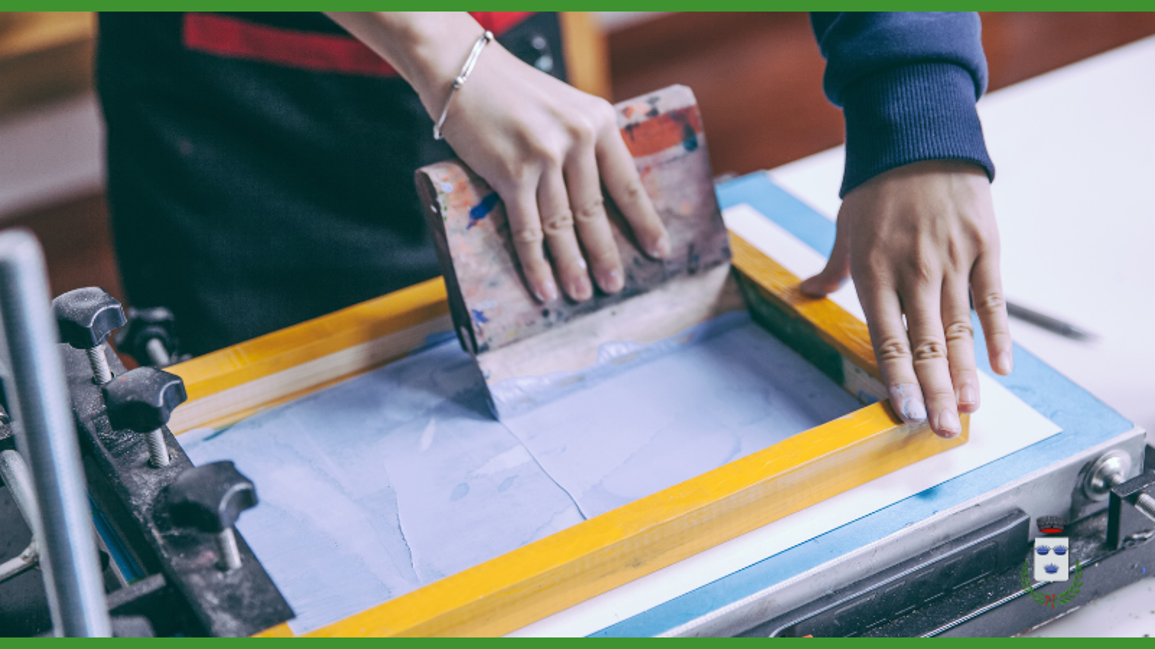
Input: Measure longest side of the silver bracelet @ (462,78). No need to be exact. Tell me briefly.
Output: Somewhere around 7 centimeters.
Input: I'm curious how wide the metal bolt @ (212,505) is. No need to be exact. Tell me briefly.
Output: Around 4 centimeters across.
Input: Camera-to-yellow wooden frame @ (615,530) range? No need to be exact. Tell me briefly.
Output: 78 centimeters or so.
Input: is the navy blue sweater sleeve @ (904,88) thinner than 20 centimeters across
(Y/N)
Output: Y
